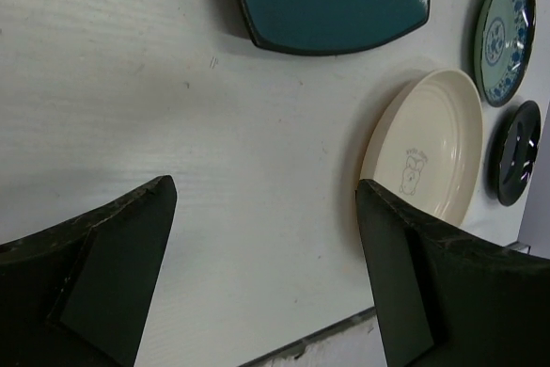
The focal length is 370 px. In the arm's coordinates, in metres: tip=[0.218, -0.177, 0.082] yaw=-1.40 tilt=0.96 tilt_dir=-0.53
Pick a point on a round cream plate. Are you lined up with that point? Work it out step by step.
Round cream plate: pixel (425, 148)
Where the gripper would land if lowered vertically: (183, 157)
Gap right in the picture ~ 0.258 m
Gap up in the picture ~ -0.032 m (measured in the arm's xy plane; from this camera angle, the point appears above the landing spot)
Picture right, in the arm's axes = (cos(yaw), sin(yaw)) = (cos(-1.40), sin(-1.40)) = (0.170, -0.985)
Picture up, in the arm's axes = (-sin(yaw), cos(yaw)) = (0.985, 0.170)
Move = gap right * picture right + gap up * picture up = 0.258 * (0.170, -0.985) + (-0.032) * (0.985, 0.170) = (0.012, -0.260) m
Target = tip + move = (0.218, -0.177) + (0.012, -0.260) = (0.230, -0.437) m
Distance to move = sqrt(0.012**2 + (-0.260)**2) = 0.260 m
Lined up (within 0.02 m)? 0.260 >= 0.02, so no
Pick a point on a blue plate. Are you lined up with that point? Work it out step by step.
Blue plate: pixel (506, 23)
Where the gripper would land if lowered vertically: (183, 157)
Gap right in the picture ~ 0.405 m
Gap up in the picture ~ 0.097 m
Picture right, in the arm's axes = (cos(yaw), sin(yaw)) = (cos(-1.40), sin(-1.40)) = (0.170, -0.985)
Picture up, in the arm's axes = (-sin(yaw), cos(yaw)) = (0.985, 0.170)
Move = gap right * picture right + gap up * picture up = 0.405 * (0.170, -0.985) + 0.097 * (0.985, 0.170) = (0.164, -0.382) m
Target = tip + move = (0.218, -0.177) + (0.164, -0.382) = (0.382, -0.559) m
Distance to move = sqrt(0.164**2 + (-0.382)**2) = 0.416 m
Lined up (within 0.02 m)? 0.416 >= 0.02, so no
